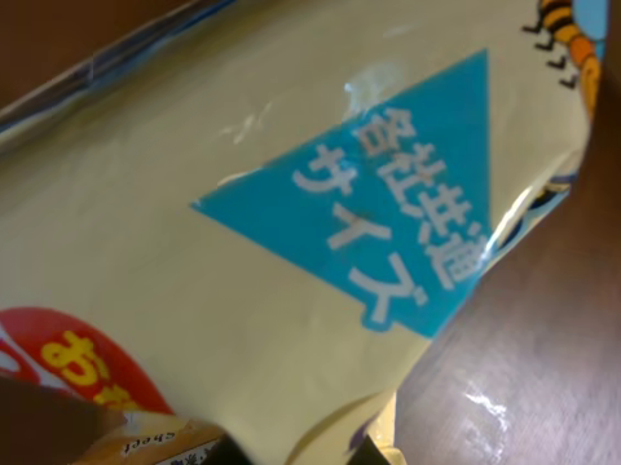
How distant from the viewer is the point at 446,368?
263mm

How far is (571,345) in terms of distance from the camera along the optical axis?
290 millimetres

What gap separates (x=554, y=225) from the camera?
30.0cm

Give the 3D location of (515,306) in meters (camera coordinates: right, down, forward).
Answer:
(0.136, 0.049, 0.282)

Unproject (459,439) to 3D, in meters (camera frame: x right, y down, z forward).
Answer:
(0.091, 0.127, 0.258)

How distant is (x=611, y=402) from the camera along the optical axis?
29.2 centimetres

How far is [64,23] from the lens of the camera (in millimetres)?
227

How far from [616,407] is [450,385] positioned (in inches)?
5.12

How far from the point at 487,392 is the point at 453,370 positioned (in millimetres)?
28

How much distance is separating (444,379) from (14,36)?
0.315m

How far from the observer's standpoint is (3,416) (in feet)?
0.631

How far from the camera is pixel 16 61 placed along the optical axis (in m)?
0.218

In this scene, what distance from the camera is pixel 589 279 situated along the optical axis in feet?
0.990

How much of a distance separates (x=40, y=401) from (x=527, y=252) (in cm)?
30.2

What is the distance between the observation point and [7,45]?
218 millimetres

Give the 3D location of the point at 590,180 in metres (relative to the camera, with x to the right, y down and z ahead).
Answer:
(0.208, -0.039, 0.316)

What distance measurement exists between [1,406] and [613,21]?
0.466m
